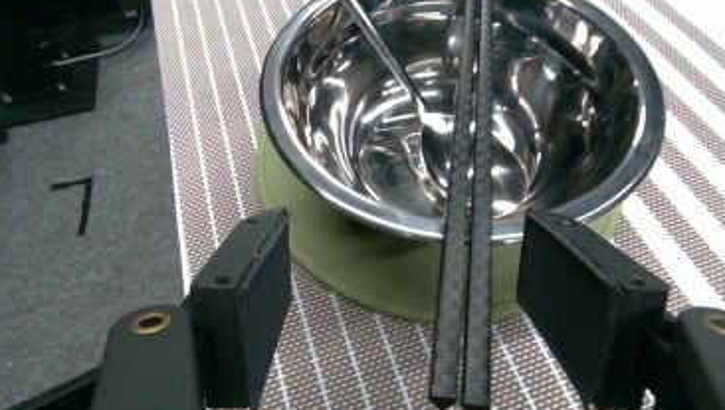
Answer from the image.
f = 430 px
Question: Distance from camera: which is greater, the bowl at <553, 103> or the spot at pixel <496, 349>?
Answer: The bowl at <553, 103> is the more distant one.

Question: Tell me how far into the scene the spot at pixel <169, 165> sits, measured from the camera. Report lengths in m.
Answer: Close to 1.061 m.

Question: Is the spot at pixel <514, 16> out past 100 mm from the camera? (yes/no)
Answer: yes

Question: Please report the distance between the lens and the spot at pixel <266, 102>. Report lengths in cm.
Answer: Estimated at 14.7 cm.

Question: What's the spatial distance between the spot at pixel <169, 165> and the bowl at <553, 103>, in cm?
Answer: About 104.2 cm, straight-line.

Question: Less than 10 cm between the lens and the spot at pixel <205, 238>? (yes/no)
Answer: no

